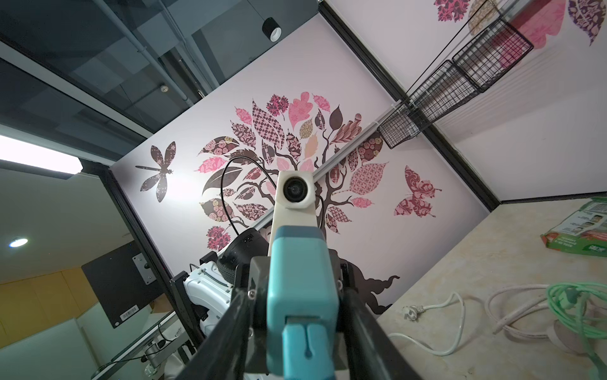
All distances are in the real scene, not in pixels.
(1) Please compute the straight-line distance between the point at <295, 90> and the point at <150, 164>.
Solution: 60.6 centimeters.
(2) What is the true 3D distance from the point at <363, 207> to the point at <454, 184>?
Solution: 34.1 centimeters.
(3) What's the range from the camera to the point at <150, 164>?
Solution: 79.5 centimeters.
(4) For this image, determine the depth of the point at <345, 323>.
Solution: 8.7 centimeters.
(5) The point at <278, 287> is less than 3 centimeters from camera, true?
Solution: No.
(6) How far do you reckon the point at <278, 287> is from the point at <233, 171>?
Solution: 74.6 centimeters.
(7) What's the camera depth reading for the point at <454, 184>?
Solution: 76.4 centimeters.
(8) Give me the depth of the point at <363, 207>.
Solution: 76.0 centimeters.
